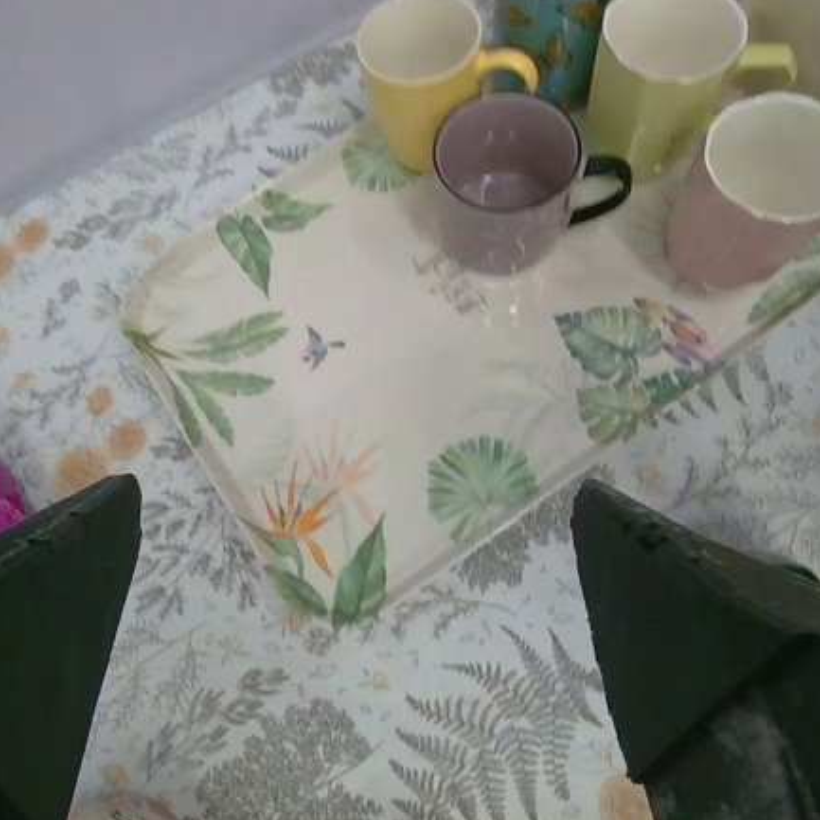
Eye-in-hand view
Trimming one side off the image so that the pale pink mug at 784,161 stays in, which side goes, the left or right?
left

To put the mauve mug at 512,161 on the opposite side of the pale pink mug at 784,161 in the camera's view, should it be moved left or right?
right

